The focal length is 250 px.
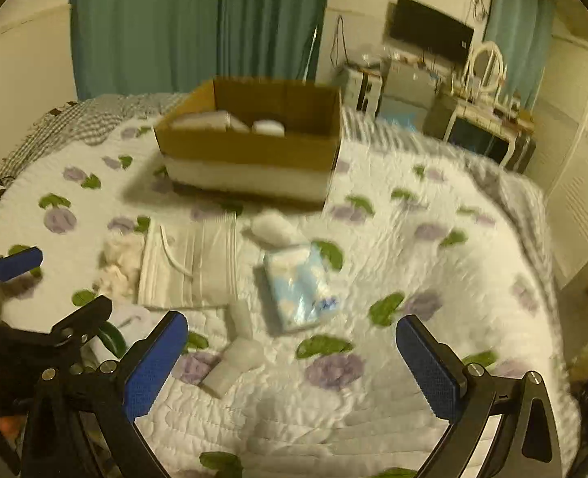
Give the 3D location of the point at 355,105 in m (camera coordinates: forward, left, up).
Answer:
(1.604, -0.446, 0.970)

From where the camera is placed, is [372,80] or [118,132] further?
[372,80]

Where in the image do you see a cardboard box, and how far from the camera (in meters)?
[249, 148], 0.250 meters

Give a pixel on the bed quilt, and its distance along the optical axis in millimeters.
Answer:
(435, 294), 207 millimeters

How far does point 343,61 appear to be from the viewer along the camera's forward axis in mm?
1683

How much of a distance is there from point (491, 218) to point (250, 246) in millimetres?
346

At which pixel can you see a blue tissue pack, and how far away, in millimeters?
(300, 286), 217 millimeters

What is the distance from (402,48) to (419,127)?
28.38 inches

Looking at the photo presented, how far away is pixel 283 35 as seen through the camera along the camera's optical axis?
5.284ft

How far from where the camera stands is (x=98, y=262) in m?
0.220

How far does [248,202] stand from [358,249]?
15.0 centimetres

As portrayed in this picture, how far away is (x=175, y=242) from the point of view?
22.4 cm

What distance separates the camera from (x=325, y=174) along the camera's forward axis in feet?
0.883

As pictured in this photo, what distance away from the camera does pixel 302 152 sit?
249 millimetres

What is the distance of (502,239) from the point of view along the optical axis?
0.825 feet

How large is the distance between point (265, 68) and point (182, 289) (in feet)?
7.461

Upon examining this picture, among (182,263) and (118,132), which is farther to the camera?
(118,132)

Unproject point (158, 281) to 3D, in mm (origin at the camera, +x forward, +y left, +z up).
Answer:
(207, 126, -39)

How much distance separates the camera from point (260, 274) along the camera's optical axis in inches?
9.53

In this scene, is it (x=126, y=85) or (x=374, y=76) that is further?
(x=374, y=76)

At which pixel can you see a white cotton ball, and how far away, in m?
(271,229), 0.257 m

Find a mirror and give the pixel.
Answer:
[487,66]

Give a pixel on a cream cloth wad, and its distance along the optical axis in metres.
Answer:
(120, 262), 0.201 metres
